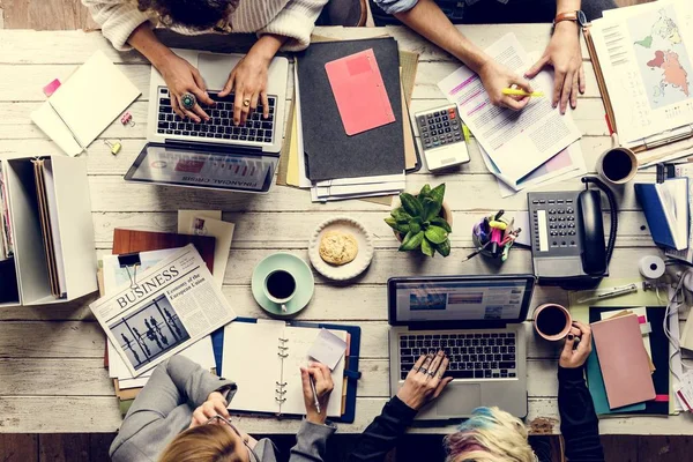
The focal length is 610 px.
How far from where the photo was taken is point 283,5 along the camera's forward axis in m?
1.53

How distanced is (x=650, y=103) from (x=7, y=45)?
65.5 inches

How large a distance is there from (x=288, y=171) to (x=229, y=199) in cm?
17

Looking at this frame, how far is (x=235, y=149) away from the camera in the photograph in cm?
153

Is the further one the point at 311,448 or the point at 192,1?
the point at 311,448

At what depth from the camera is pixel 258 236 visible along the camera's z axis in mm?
1565

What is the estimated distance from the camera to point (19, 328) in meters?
1.56

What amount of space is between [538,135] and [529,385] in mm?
638

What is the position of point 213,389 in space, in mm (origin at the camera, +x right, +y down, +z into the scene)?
(-322, 383, 1461)

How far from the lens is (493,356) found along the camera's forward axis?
1.52 m

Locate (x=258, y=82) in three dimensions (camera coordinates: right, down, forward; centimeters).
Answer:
(-22, -37, 152)

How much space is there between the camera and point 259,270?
1543 mm

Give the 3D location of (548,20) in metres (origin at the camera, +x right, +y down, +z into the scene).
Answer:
(0.59, -0.62, 1.79)

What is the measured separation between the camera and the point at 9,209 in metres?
1.34

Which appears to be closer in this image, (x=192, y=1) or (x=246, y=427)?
(x=192, y=1)

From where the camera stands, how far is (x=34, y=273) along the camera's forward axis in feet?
4.60

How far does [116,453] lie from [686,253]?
1477mm

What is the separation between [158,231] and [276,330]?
40 cm

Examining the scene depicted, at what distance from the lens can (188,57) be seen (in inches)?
61.5

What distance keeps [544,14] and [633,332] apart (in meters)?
0.94
